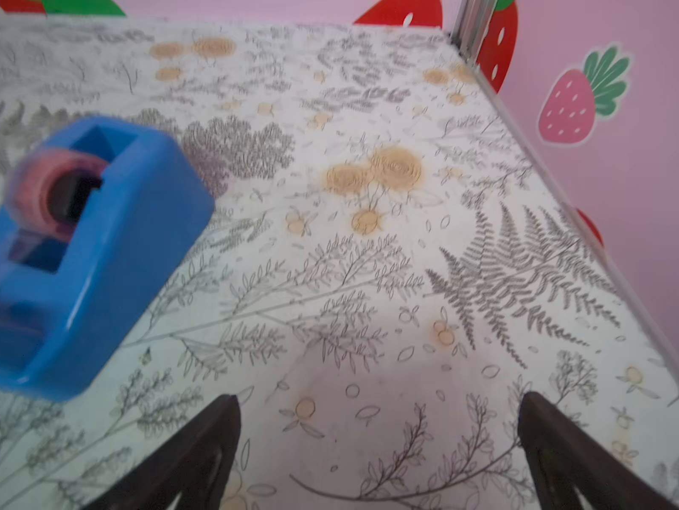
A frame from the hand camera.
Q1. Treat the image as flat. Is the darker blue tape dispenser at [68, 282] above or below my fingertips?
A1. In the image, the darker blue tape dispenser at [68, 282] is above the fingertips.

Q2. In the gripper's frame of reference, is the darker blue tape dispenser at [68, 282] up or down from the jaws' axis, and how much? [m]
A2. You'd move 0.026 metres up.

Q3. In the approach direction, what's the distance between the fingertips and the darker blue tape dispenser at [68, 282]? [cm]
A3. Estimated 3.4 centimetres.

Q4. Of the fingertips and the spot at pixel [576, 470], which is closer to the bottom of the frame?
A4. The spot at pixel [576, 470] is nearer the bottom of the frame than the fingertips.

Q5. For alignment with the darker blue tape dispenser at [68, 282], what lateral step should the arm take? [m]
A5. Roughly 0.125 metres left.

